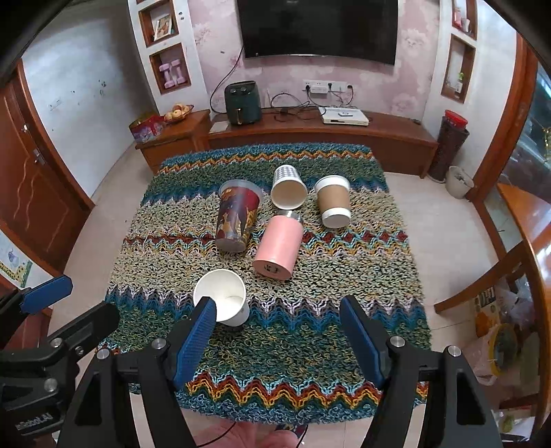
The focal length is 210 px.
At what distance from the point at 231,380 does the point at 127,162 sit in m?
2.705

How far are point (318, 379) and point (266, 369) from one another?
0.257 ft

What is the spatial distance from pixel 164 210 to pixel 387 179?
4.933ft

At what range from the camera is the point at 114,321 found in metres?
0.095

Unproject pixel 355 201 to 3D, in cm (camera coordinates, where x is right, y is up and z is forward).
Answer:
(16.6, 9.2, 43.6)

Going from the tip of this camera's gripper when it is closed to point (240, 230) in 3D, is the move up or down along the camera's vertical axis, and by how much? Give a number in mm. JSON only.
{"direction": "up", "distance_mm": 57}

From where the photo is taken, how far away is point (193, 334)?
0.080 m

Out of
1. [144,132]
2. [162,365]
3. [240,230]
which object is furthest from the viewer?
[144,132]

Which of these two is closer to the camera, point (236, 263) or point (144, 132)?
point (236, 263)

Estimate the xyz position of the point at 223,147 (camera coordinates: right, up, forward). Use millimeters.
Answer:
(-389, 670, 1346)

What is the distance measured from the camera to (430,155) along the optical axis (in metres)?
1.225

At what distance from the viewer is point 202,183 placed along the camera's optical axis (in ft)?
1.668

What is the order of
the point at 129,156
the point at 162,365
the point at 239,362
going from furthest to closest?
1. the point at 129,156
2. the point at 239,362
3. the point at 162,365

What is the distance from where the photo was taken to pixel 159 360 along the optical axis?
62 millimetres

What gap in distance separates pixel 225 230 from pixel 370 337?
29.8cm

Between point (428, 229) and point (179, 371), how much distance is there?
1.504 m

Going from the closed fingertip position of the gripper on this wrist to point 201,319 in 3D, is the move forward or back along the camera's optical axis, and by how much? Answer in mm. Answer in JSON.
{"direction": "back", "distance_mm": 37}

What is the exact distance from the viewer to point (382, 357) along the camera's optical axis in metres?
0.066

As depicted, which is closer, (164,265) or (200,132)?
(164,265)

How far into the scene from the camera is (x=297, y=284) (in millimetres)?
346

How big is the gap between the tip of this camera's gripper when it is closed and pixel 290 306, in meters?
0.210

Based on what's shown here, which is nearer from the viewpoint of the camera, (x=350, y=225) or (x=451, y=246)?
(x=350, y=225)

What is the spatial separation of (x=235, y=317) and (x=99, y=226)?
6.464 ft

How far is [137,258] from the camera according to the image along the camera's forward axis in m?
0.399

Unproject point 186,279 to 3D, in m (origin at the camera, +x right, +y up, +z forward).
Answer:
(-0.172, -0.067, 0.366)

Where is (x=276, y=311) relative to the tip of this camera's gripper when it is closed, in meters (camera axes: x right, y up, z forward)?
(-0.005, -0.071, 0.197)

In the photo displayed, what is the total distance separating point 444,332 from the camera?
0.804 m
